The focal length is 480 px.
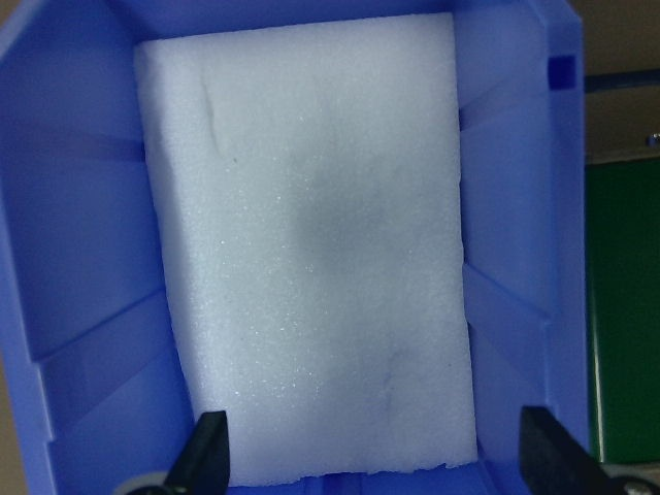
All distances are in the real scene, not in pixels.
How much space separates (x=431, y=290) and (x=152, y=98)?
0.187 metres

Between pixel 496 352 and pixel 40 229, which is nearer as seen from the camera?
pixel 40 229

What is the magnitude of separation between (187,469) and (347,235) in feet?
0.554

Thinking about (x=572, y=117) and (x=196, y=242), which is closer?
(x=572, y=117)

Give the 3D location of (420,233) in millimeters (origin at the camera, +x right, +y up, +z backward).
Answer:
(48, 9, -264)

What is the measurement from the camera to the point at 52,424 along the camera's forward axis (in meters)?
0.172

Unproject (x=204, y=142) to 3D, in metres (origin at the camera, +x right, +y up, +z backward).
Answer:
(-0.070, 0.058, -0.263)

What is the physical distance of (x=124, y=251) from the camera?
0.234 m

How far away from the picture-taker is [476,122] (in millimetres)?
224

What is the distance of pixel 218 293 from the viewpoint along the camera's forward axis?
272 mm

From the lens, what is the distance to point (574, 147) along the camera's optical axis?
151 millimetres

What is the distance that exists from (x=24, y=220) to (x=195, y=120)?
116 mm

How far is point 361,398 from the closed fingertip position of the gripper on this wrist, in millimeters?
119

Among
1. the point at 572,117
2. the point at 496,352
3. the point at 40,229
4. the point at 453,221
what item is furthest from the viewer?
the point at 453,221

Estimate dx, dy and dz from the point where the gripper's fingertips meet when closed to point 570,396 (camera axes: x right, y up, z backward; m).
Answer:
(0.068, 0.008, -0.001)

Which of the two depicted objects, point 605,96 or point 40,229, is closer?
point 40,229

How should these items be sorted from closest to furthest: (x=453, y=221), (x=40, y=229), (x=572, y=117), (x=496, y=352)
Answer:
(x=572, y=117)
(x=40, y=229)
(x=496, y=352)
(x=453, y=221)

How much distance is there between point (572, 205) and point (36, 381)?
0.192 meters

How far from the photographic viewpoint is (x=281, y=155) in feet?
0.858

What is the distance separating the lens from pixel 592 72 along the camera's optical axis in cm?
27.8

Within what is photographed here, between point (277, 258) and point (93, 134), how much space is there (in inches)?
4.31

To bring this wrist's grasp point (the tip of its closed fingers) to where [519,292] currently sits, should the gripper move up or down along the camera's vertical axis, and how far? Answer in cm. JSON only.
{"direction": "up", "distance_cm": 4.0}

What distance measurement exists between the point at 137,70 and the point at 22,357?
0.165 metres

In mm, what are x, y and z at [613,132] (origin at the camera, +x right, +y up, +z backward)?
(166, 69, -282)

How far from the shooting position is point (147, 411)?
24.2cm

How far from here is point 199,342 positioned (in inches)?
10.84

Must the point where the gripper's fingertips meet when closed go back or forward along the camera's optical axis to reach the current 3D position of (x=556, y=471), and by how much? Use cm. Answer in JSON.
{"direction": "back", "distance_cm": 4.0}
